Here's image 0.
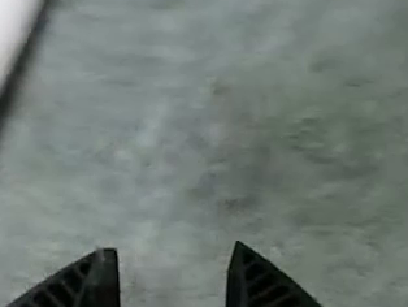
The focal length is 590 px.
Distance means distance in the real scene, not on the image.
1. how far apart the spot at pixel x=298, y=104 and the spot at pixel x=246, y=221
3.5cm.
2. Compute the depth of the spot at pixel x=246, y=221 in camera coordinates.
16.5cm.
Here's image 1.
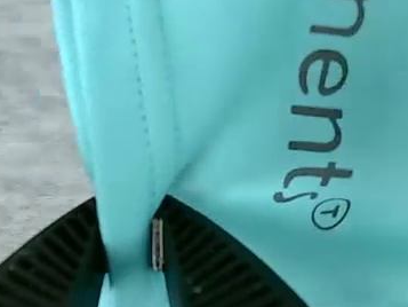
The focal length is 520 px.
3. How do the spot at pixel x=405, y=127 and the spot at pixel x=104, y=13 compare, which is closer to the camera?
The spot at pixel x=104, y=13.
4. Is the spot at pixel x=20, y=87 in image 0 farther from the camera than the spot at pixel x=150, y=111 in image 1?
Yes.
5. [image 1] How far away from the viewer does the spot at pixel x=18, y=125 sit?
14.5cm.
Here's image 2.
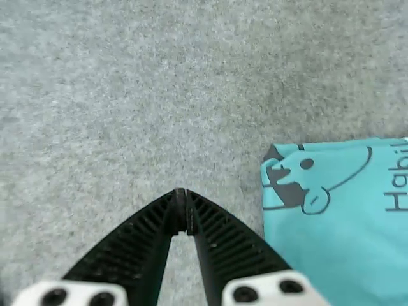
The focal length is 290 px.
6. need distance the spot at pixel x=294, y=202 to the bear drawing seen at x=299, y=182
1.7cm.
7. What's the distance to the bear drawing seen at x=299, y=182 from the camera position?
23.5cm.
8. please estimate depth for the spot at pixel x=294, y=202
23.4cm.
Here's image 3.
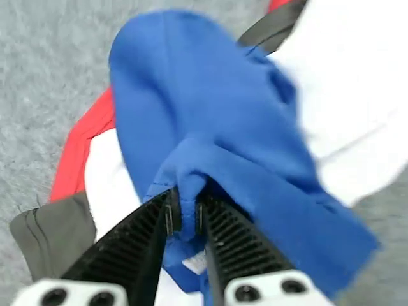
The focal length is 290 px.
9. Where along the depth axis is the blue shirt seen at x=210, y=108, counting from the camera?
15.1cm.
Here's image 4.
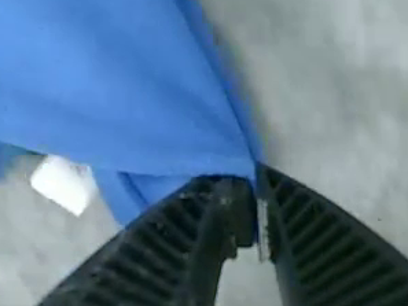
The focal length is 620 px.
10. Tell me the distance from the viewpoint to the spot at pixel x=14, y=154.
17.6cm.
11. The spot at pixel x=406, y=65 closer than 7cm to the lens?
No.
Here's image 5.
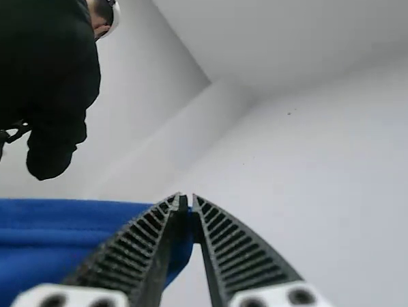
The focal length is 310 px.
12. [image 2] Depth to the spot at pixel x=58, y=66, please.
24.9cm.
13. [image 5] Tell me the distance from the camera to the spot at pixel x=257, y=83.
105.6cm.
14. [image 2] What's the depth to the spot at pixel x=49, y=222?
24.8cm.
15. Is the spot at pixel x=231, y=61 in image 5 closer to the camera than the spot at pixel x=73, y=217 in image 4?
No.
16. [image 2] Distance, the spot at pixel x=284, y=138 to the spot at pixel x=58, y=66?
20.3cm.
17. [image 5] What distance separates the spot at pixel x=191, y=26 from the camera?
113.5cm.
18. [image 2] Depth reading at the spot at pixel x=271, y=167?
23.9cm.
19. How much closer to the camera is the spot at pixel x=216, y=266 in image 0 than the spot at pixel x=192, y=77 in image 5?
121.3cm.
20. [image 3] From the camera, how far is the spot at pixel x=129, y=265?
8.6cm.
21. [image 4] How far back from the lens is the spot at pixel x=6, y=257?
19.7cm.
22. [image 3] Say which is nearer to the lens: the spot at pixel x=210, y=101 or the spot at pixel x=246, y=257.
The spot at pixel x=246, y=257.
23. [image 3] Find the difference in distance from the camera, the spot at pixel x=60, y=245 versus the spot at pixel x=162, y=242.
8.7cm.
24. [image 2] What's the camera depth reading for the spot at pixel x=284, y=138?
24.8cm.
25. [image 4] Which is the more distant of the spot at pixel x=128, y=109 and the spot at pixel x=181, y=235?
The spot at pixel x=128, y=109.
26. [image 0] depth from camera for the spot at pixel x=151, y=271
16.6cm.
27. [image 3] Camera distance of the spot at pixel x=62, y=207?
19.8cm.
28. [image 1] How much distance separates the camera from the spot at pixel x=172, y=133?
12.5cm.
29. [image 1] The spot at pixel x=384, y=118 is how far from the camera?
13.3cm.
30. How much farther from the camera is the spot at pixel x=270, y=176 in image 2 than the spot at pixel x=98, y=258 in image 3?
15.1cm.
